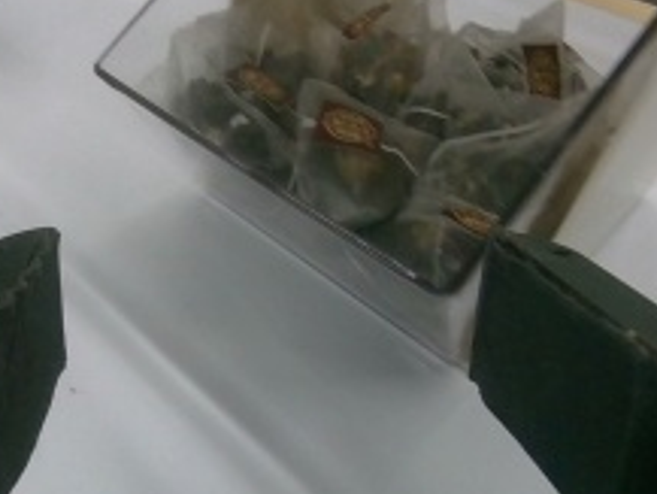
- the spot at pixel 270,362 distance from viewpoint: 0.22 m
- the spot at pixel 576,119 → the spot at pixel 77,134 length: 0.22 m
- the spot at pixel 355,280 depth from viewpoint: 0.22 m
